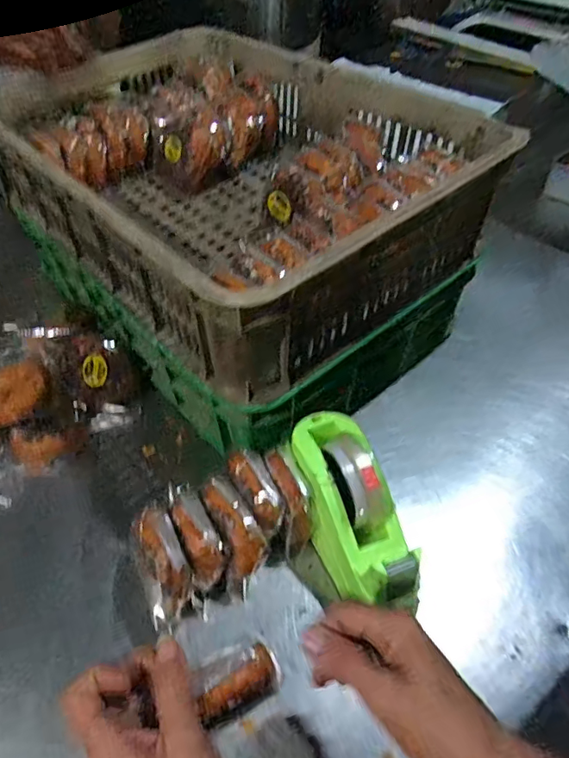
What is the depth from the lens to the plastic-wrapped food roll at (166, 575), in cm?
49.3
